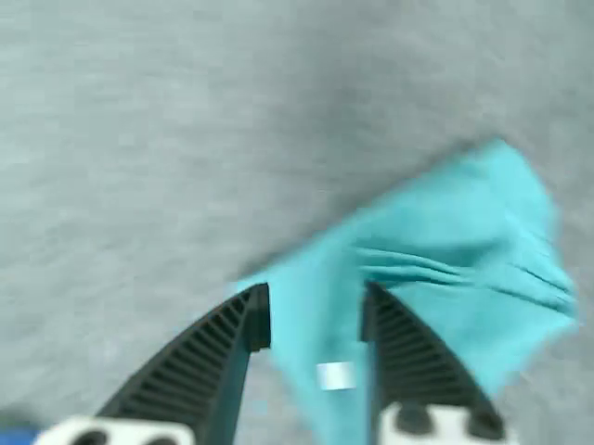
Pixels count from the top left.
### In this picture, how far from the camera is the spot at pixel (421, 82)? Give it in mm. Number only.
254

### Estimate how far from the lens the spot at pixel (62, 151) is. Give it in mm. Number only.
268

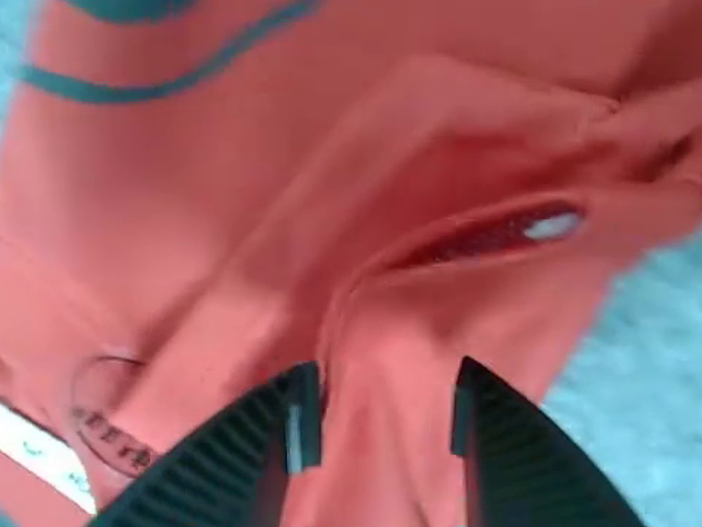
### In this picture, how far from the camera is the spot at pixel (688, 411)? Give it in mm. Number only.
156

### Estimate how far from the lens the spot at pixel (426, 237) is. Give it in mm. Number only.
130

